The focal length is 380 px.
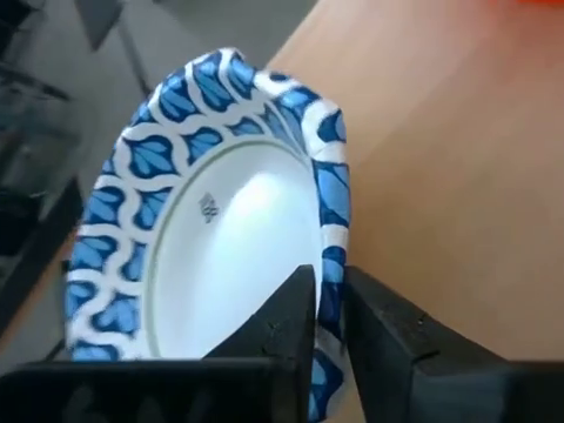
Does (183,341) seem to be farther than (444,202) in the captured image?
Yes

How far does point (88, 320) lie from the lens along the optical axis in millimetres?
205

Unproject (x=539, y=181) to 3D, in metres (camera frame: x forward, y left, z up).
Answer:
(0.120, -0.084, 0.010)

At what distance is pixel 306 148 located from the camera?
0.427 feet

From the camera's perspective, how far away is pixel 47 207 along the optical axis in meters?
2.990

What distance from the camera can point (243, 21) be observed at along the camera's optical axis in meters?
1.905

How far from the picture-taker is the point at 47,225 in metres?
2.926

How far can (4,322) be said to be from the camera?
120.34 inches

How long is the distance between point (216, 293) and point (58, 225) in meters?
3.062

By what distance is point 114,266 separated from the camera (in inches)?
8.54

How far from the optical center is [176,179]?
21.7cm

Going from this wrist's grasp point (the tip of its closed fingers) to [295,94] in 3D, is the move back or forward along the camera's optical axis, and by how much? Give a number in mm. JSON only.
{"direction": "forward", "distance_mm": 24}

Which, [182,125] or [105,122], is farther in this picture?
[105,122]

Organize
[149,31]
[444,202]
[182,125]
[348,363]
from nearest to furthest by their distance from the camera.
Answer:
[348,363] → [444,202] → [182,125] → [149,31]

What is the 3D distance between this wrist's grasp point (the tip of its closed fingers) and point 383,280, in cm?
4.4

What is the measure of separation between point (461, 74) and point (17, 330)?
3.540m

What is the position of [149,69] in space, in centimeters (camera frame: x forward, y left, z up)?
(241.1, 82.7, 88.7)

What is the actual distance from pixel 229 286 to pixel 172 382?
15.8 cm

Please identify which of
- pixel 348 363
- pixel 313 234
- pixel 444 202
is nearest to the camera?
pixel 348 363

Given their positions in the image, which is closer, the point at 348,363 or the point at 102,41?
the point at 348,363

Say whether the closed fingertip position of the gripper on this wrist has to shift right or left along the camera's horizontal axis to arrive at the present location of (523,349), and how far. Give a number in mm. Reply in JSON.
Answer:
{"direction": "right", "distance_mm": 61}

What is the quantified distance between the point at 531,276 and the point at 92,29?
3.736 metres

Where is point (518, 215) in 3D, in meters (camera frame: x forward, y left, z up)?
(0.122, -0.078, -0.001)

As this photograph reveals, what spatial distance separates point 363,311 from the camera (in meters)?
0.079

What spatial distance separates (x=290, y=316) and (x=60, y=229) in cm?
312.4

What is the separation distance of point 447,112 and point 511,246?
55 millimetres

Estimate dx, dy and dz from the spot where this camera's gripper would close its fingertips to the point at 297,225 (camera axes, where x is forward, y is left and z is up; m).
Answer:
(0.059, 0.006, 0.014)
